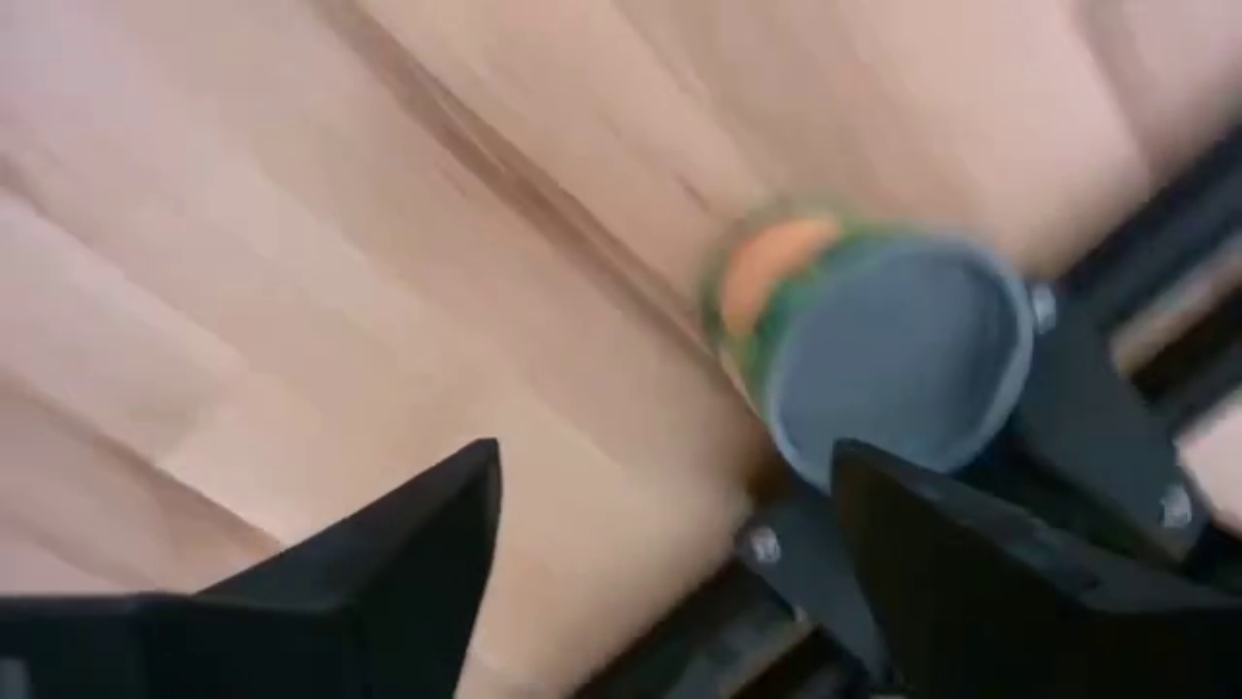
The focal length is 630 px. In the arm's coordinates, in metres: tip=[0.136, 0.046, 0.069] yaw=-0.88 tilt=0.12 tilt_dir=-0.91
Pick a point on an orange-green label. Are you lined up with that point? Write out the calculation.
Orange-green label: pixel (883, 340)
Spot straight below the gripper: (615, 312)
Offset right in the image ~ 0.059 m
Offset up in the image ~ 0.006 m (as if seen from straight overhead; perspective puts the point's pixel below the landing spot)
Image right, in the arm's axes = (cos(yaw), sin(yaw)) = (cos(-0.88), sin(-0.88)) = (0.637, -0.771)
Image up, in the arm's axes = (-sin(yaw), cos(yaw)) = (0.771, 0.637)
Move = offset right * image right + offset up * image up = 0.059 * (0.637, -0.771) + 0.006 * (0.771, 0.637) = (0.042, -0.042) m
New position = tip + move = (0.136, 0.046) + (0.042, -0.042) = (0.178, 0.004) m
Distance to move = sqrt(0.042**2 + (-0.042)**2) = 0.059 m
Lined up (within 0.02 m)? 0.059 >= 0.02, so no
